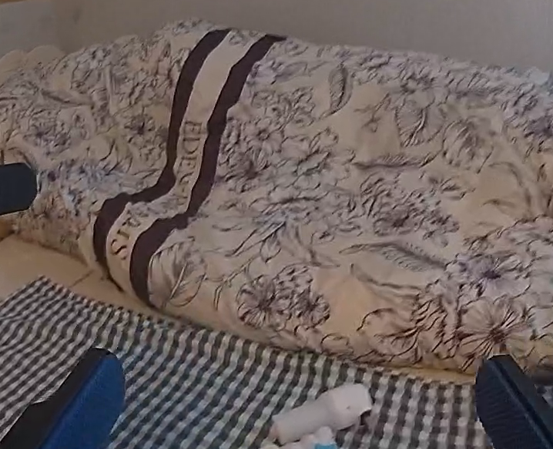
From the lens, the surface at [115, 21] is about 150 centimetres away.
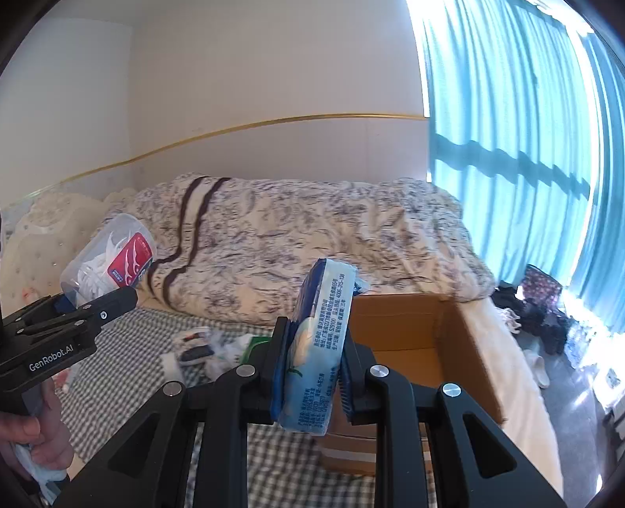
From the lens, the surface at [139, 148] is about 138 centimetres away.
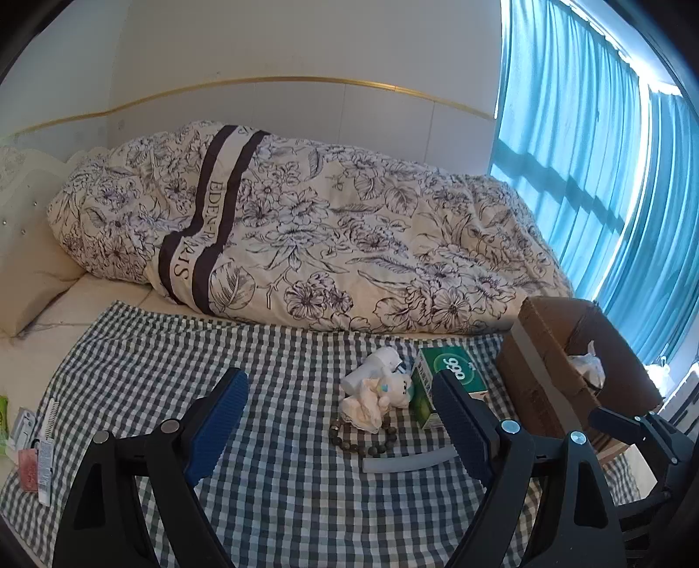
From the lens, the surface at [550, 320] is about 38 centimetres away.
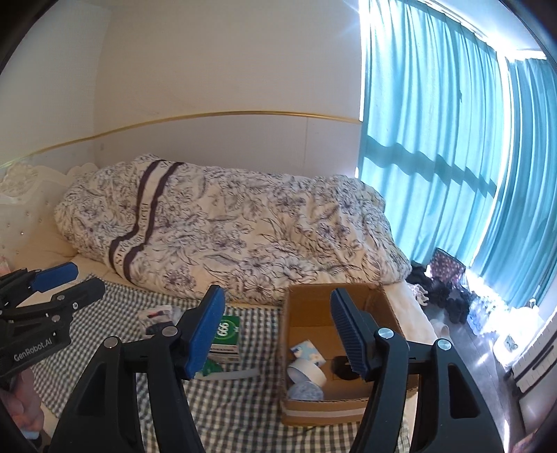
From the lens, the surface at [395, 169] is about 128 centimetres away.
